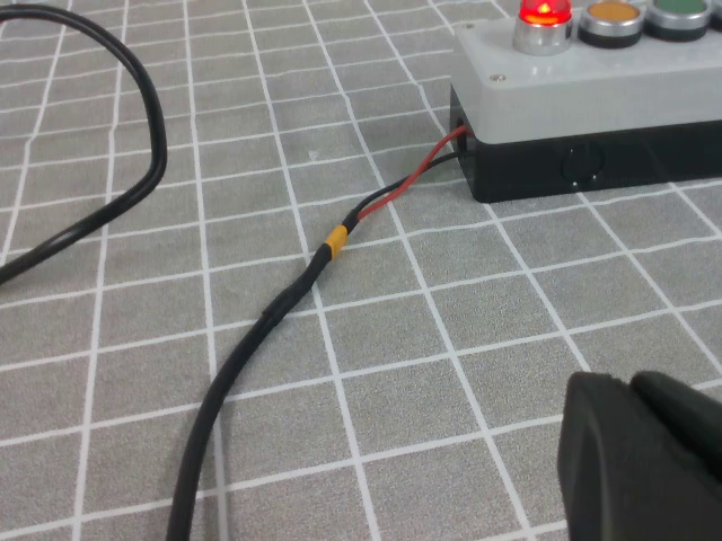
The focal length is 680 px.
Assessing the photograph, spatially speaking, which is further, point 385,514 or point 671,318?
point 671,318

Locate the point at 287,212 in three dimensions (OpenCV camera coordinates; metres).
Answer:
(-0.035, -0.036, 0.360)

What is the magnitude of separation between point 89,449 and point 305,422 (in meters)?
0.08

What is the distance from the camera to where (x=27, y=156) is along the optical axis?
426 millimetres

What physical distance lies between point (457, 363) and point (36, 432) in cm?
16.7

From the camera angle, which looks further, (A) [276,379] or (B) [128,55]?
(B) [128,55]

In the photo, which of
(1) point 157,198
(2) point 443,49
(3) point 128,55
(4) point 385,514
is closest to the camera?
(4) point 385,514

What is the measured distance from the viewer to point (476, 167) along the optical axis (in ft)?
1.12

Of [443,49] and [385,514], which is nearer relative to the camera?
[385,514]

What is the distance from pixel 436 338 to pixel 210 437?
0.327 feet

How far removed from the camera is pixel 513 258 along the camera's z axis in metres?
0.32

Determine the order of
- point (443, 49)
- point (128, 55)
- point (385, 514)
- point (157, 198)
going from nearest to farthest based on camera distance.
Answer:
point (385, 514) < point (128, 55) < point (157, 198) < point (443, 49)

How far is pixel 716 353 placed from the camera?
272 mm

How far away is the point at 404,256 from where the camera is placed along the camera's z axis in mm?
328

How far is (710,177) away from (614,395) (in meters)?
0.30

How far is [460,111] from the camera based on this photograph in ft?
1.15

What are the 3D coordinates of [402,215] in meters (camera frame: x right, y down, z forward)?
(0.025, -0.033, 0.352)

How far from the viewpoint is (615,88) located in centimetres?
31.9

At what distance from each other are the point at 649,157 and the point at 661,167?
0.01 metres

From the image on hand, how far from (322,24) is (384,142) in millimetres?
188

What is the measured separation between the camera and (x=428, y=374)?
0.898ft

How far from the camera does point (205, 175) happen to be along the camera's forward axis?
0.39 m

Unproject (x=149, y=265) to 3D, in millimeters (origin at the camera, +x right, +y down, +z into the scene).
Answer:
(-100, -7, 337)
